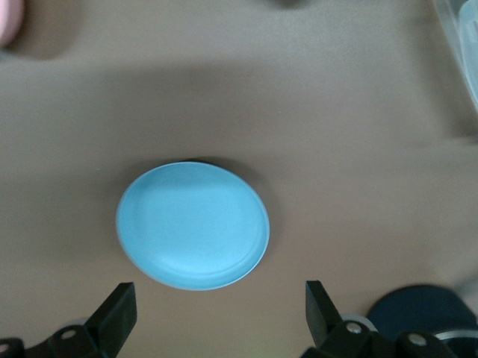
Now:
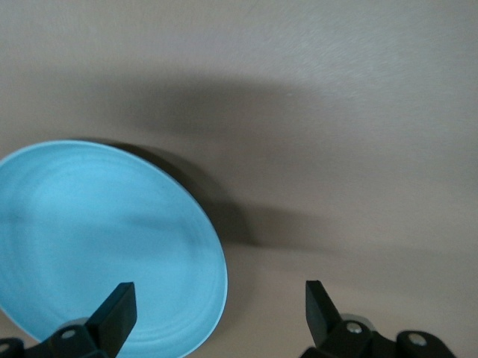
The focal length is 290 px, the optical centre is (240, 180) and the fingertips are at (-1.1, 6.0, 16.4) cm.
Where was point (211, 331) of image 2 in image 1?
[263, 252]
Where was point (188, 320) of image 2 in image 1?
[251, 246]
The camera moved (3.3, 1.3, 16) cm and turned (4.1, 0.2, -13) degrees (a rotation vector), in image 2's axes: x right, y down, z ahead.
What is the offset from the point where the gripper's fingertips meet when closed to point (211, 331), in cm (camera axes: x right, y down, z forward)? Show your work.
Same point in image 1: (263, 252)
Lens distortion: small
Without the rotation = (263, 252) rotated by (-4.1, -0.2, 13) degrees = (243, 278)
Shift in y = 278 − 331 = -53 px
Pixels from centre = 278 − 180 = 98 px
Depth = (focal length × move down − pixels from centre × move ahead) / shift = (290 × 1.3 − 98 × 16) / (-53) = (377 − 1568) / (-53) = -1191 / (-53) = 22.5 cm
Right of the camera ≈ -2.3 cm
Down from the camera ≈ 11.9 cm
Offset = (right, down, depth) − fingertips = (-2.3, 11.9, 22.5) − (-1.1, 6.0, 16.4) = (-1.2, 5.9, 6.1) cm
If I closed now, would that point be between the fingertips? no
